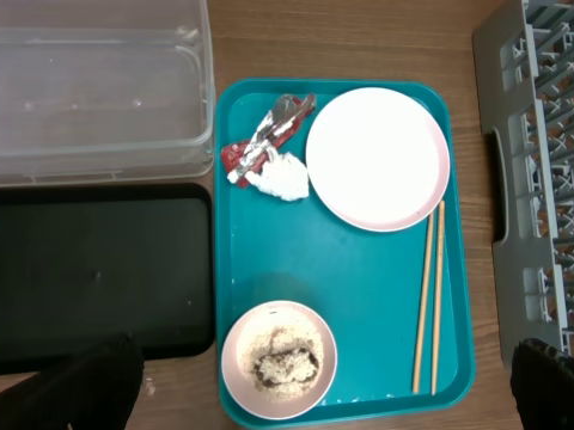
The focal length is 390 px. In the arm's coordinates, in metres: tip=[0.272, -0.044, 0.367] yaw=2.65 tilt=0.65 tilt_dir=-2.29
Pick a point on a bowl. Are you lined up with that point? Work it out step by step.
Bowl: at (270, 410)
Where the gripper would land, going straight down: (273, 301)
Offset right in the image ≈ 0.002 m
Offset up in the image ≈ -0.112 m
Image right, in the arm's axes = (cos(yaw), sin(yaw)) = (cos(2.65), sin(2.65)) = (-0.882, 0.472)
Image up, in the arm's axes = (-sin(yaw), cos(yaw)) = (-0.472, -0.882)
Move = offset right × image right + offset up × image up = 0.002 × (-0.882, 0.472) + (-0.112) × (-0.472, -0.882) = (0.051, 0.100) m
New position = tip + move = (0.272, -0.044) + (0.051, 0.100) = (0.323, 0.056) m
Distance to move = √(0.051² + 0.100²) = 0.112 m
Lined up (within 0.02 m)? 0.112 ≥ 0.02, so no
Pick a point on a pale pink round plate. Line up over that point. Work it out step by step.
Pale pink round plate: at (377, 143)
Where the gripper would land, going straight down: (273, 301)
Offset right in the image ≈ 0.128 m
Offset up in the image ≈ 0.199 m
Image right, in the arm's axes = (cos(yaw), sin(yaw)) = (cos(2.65), sin(2.65)) = (-0.882, 0.472)
Image up, in the arm's axes = (-sin(yaw), cos(yaw)) = (-0.472, -0.882)
Move = offset right × image right + offset up × image up = 0.128 × (-0.882, 0.472) + 0.199 × (-0.472, -0.882) = (-0.207, -0.115) m
New position = tip + move = (0.272, -0.044) + (-0.207, -0.115) = (0.065, -0.159) m
Distance to move = √((-0.207)² + (-0.115)²) = 0.237 m
Already lined up (within 0.02 m)? 0.237 ≥ 0.02, so no
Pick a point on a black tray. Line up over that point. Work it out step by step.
Black tray: at (79, 263)
Where the gripper would land, going straight down: (273, 301)
Offset right in the image ≈ -0.214 m
Offset up in the image ≈ 0.037 m
Image right, in the arm's axes = (cos(yaw), sin(yaw)) = (cos(2.65), sin(2.65)) = (-0.882, 0.472)
Image up, in the arm's axes = (-sin(yaw), cos(yaw)) = (-0.472, -0.882)
Move = offset right × image right + offset up × image up = -0.214 × (-0.882, 0.472) + 0.037 × (-0.472, -0.882) = (0.171, -0.134) m
New position = tip + move = (0.272, -0.044) + (0.171, -0.134) = (0.443, -0.178) m
Distance to move = √(0.171² + (-0.134)²) = 0.217 m
Already lined up (within 0.02 m)? 0.217 ≥ 0.02, so no
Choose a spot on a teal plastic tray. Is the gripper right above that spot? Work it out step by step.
Teal plastic tray: at (294, 256)
Where the gripper would land, going straight down: (273, 301)
Offset right in the image ≈ 0.026 m
Offset up in the image ≈ 0.051 m
Image right, in the arm's axes = (cos(yaw), sin(yaw)) = (cos(2.65), sin(2.65)) = (-0.882, 0.472)
Image up, in the arm's axes = (-sin(yaw), cos(yaw)) = (-0.472, -0.882)
Move = offset right × image right + offset up × image up = 0.026 × (-0.882, 0.472) + 0.051 × (-0.472, -0.882) = (-0.047, -0.033) m
New position = tip + move = (0.272, -0.044) + (-0.047, -0.033) = (0.225, -0.077) m
Distance to move = √((-0.047)² + (-0.033)²) = 0.057 m
Lined up (within 0.02 m)? 0.057 ≥ 0.02, so no
